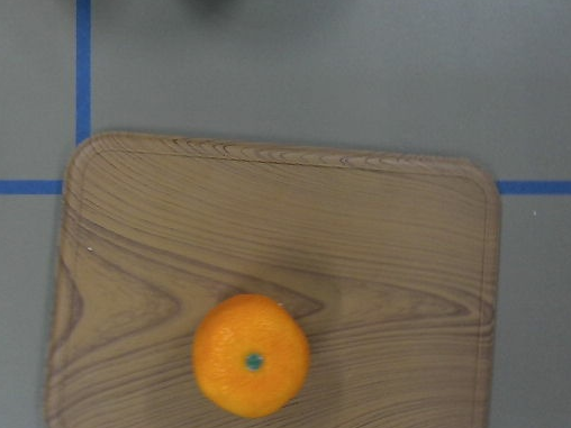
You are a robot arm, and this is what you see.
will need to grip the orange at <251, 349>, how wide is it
0.071 m
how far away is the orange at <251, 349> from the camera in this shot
0.309 m
